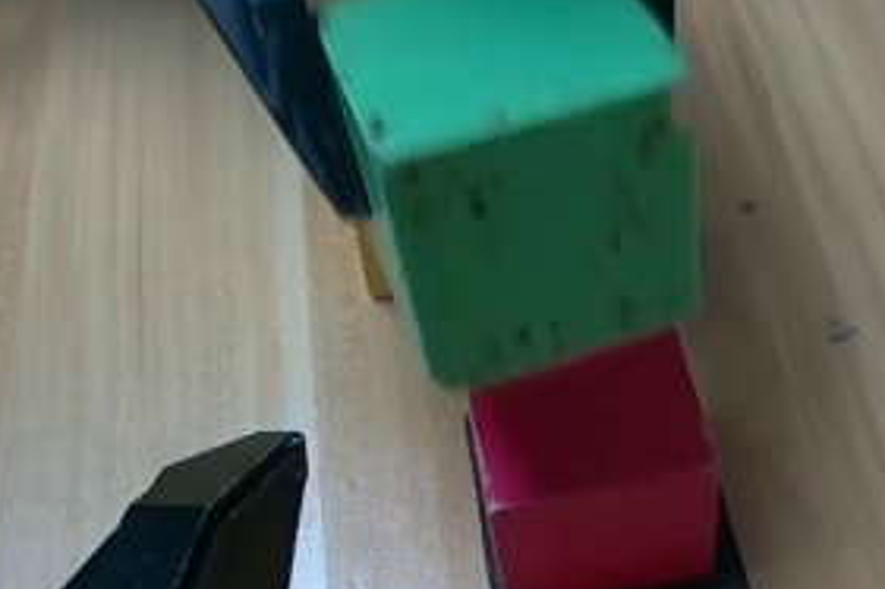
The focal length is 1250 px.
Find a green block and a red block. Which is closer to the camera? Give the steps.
Green block: at (524, 152), depth ≈ 15.6 cm
Red block: at (593, 455), depth ≈ 21.1 cm
Compare the depths: 15.6 < 21.1
Answer: green block
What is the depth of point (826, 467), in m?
0.252
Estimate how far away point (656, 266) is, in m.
0.175
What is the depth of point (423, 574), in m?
0.244
